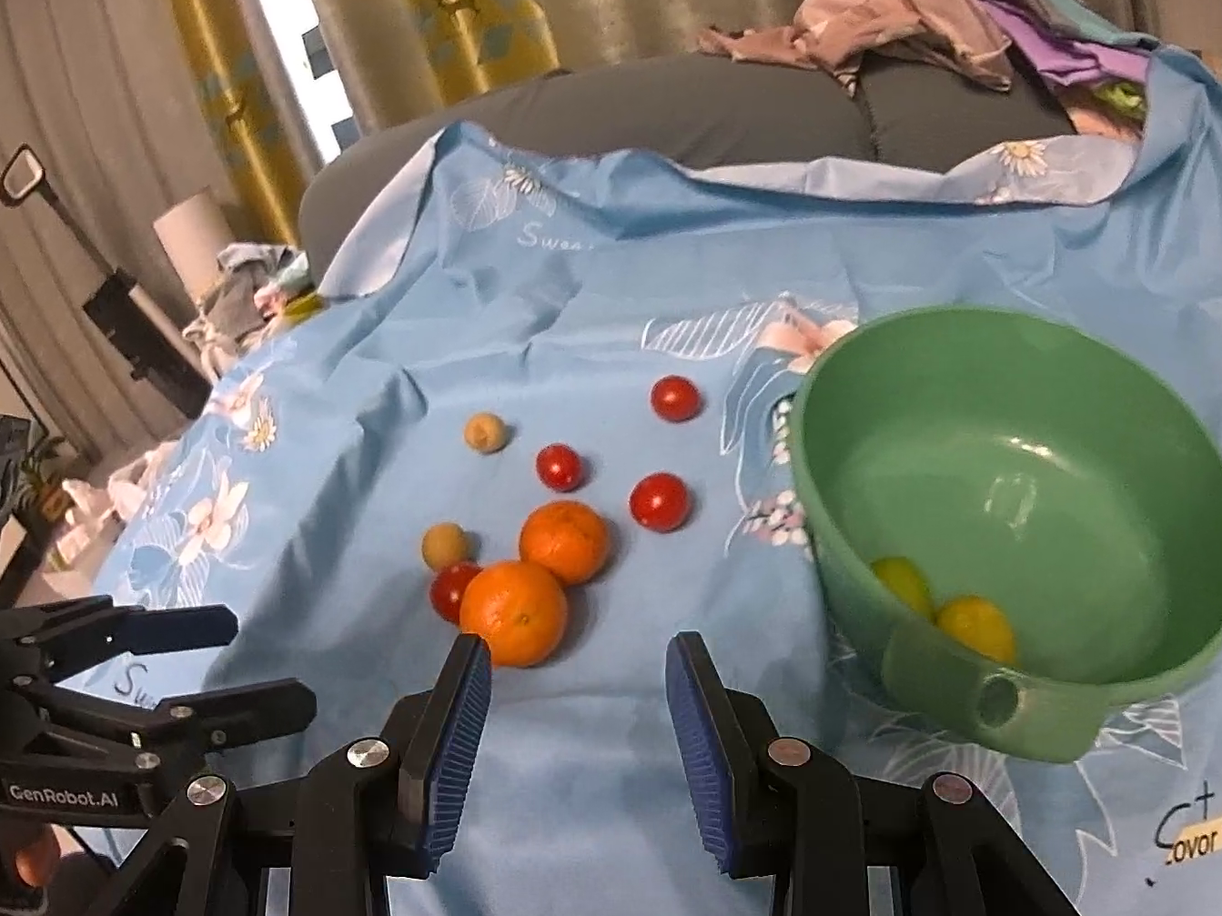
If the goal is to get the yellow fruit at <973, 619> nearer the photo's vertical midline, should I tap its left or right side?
Right.
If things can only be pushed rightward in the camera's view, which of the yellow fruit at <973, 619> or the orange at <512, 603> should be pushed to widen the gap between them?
The yellow fruit.
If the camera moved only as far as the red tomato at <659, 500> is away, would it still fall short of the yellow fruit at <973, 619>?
No.
